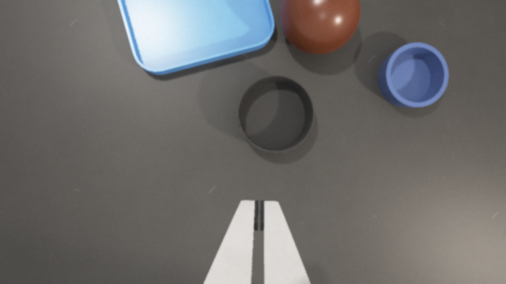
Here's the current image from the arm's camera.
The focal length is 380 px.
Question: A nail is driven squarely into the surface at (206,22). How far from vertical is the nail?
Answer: 0°

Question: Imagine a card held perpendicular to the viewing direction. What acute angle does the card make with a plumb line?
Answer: 86°

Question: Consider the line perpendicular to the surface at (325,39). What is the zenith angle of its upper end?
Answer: 54°

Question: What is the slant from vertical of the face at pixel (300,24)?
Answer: 39°

